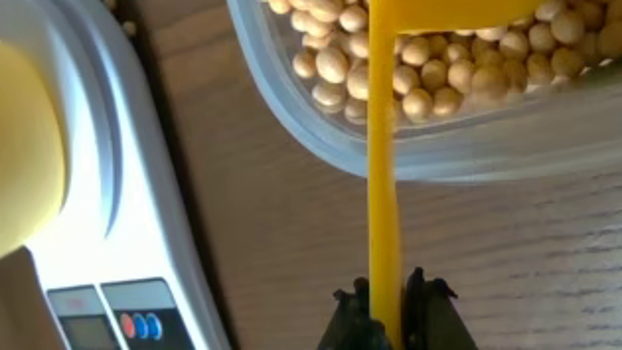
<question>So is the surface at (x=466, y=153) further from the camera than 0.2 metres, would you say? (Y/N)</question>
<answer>N.</answer>
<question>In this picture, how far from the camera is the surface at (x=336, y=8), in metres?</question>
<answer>0.130 metres.</answer>
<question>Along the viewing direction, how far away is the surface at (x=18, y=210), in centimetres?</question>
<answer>28.9 centimetres.</answer>
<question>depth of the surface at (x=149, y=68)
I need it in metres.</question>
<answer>0.311 metres.</answer>
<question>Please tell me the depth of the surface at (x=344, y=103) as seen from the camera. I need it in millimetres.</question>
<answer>136 millimetres.</answer>
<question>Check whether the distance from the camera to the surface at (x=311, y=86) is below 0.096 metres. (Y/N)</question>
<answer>N.</answer>
